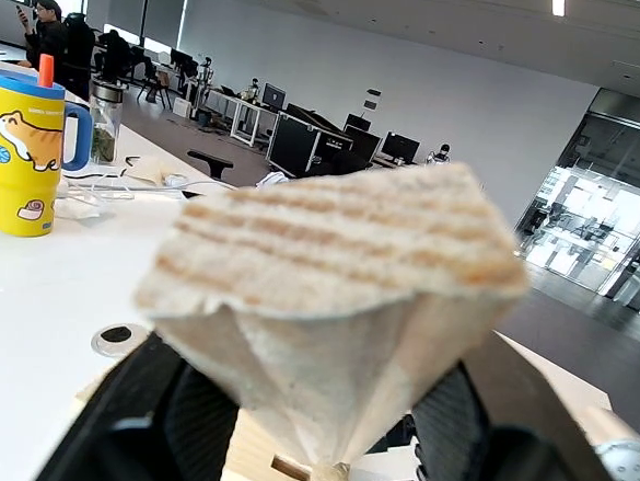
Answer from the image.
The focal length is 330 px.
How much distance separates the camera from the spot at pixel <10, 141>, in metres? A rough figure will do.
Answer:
0.42
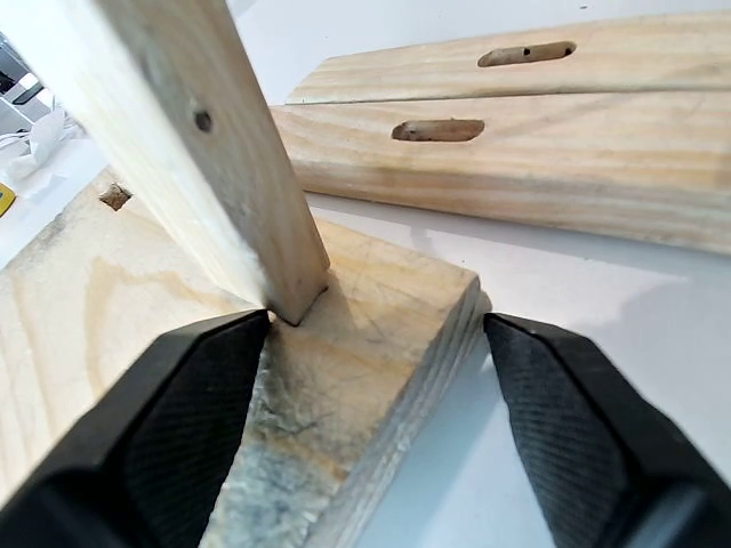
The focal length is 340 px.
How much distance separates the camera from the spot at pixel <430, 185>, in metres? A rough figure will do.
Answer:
0.13
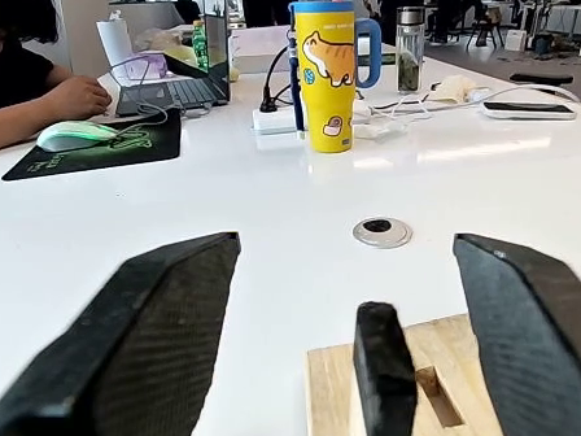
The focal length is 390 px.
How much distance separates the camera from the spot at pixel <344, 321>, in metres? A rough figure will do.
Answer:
0.28
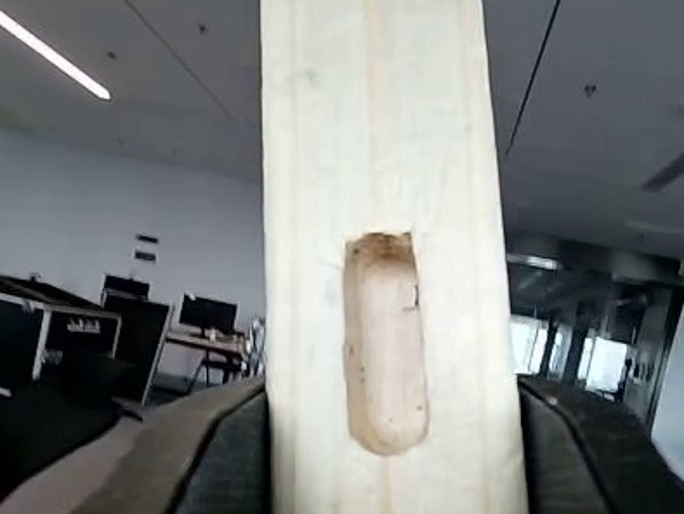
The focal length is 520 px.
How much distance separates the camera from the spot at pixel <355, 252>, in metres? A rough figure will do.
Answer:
0.09
